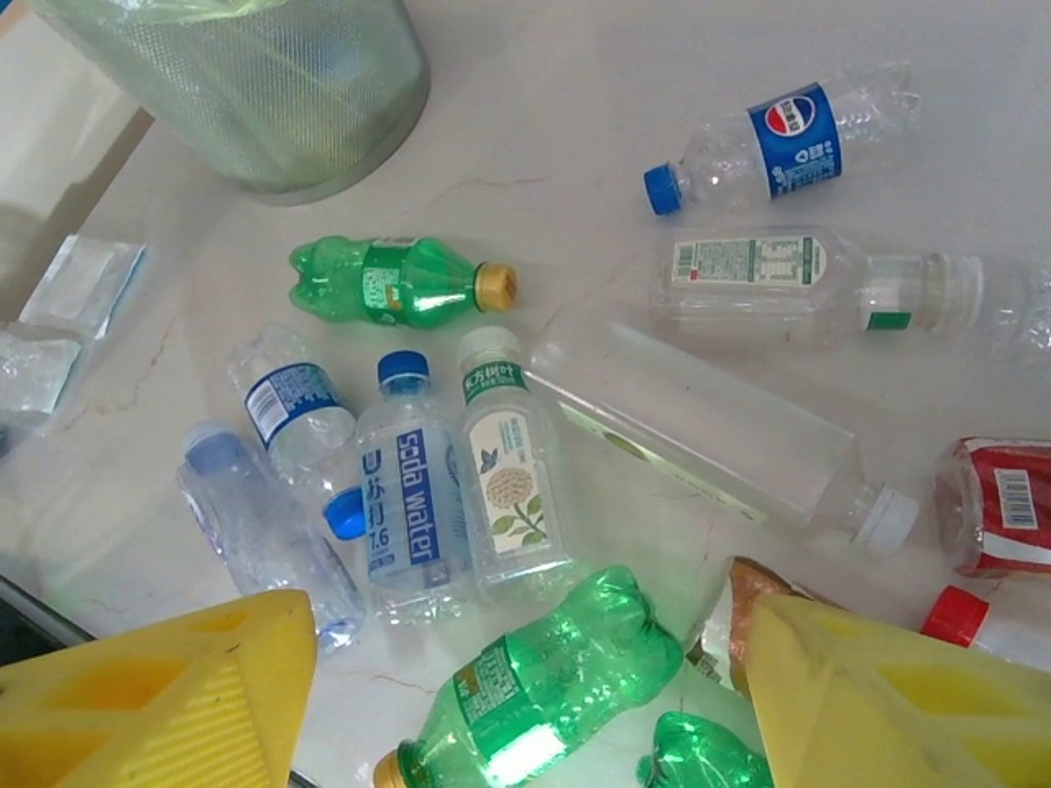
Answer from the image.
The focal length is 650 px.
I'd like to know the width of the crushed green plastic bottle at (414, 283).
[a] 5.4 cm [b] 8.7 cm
a
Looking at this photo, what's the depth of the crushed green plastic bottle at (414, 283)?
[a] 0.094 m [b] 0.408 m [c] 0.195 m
b
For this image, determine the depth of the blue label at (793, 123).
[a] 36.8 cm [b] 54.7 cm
a
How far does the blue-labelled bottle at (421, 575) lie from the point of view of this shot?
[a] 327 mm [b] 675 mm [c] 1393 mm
a
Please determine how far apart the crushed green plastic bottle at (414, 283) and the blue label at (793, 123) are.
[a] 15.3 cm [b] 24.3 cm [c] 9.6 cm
b
